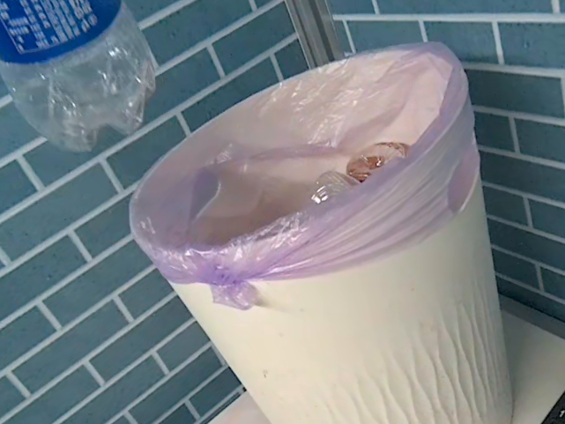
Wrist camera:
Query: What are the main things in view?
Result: A plastic bottle, a lined bin, brick-patterned walls and a metal post
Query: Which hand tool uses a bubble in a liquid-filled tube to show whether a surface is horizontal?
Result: A spirit level
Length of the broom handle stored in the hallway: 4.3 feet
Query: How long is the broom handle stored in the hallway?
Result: The broom handle is 4.3 feet long.
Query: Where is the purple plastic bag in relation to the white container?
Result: The purple bag is lining the inside of the white container and is folded over its rim.
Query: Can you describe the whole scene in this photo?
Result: A white bin with a thin purple liner stands in front of blue brick-patterned walls, with some clear and reddish-brown items visible inside it. A clear plastic bottle with a blue label hangs in the upper left, partly cut off by the edge of the photo. The view is tilted.
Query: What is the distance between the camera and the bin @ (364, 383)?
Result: around 40.9 cm
